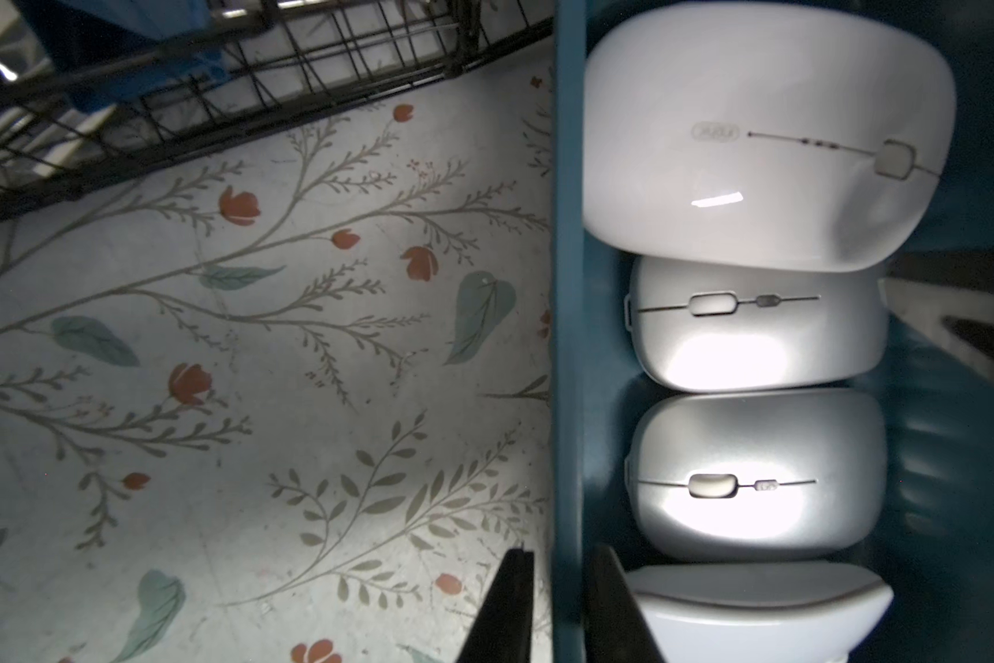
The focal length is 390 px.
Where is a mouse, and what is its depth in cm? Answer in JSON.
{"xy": [755, 473], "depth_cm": 12.7}
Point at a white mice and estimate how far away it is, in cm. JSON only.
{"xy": [770, 119], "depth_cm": 9.9}
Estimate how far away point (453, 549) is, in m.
0.136
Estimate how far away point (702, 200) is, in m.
0.103
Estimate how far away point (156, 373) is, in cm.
11.7
